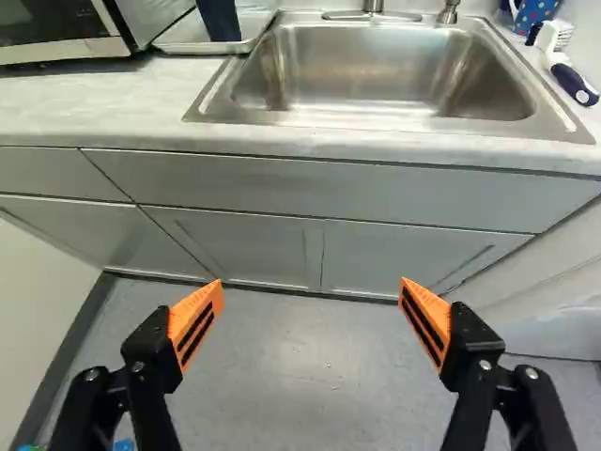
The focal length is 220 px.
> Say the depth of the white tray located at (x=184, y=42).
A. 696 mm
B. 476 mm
B
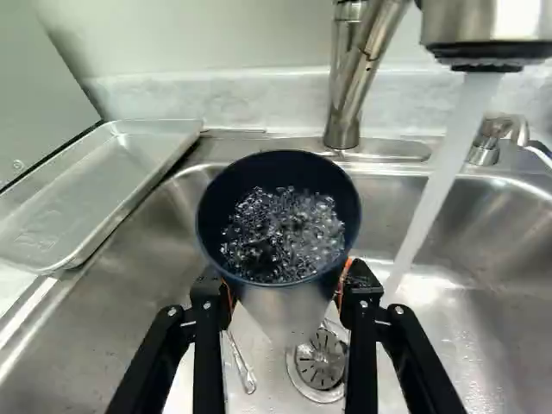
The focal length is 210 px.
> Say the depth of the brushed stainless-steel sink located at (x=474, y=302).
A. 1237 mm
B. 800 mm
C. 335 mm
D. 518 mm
C
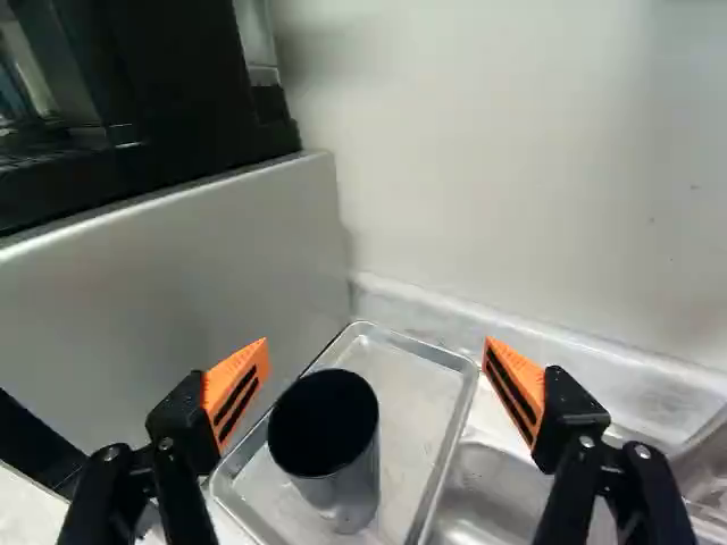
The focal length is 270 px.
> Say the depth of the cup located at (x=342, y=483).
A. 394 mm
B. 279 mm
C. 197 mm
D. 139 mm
C
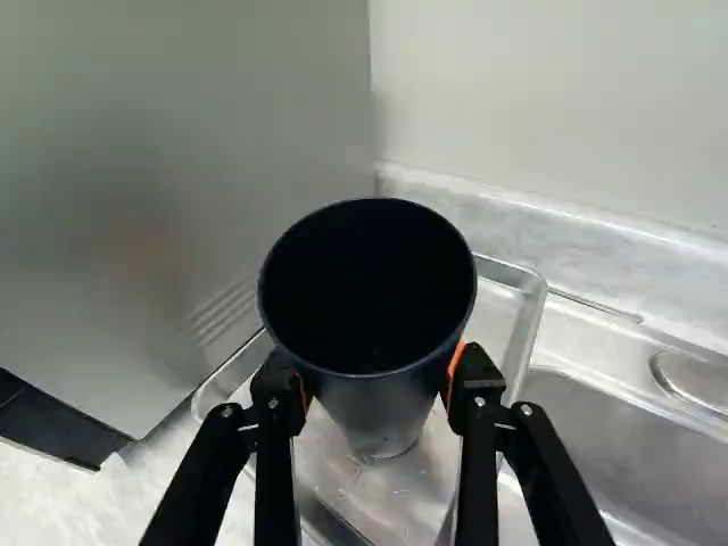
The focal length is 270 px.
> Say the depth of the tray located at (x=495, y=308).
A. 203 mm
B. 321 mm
B
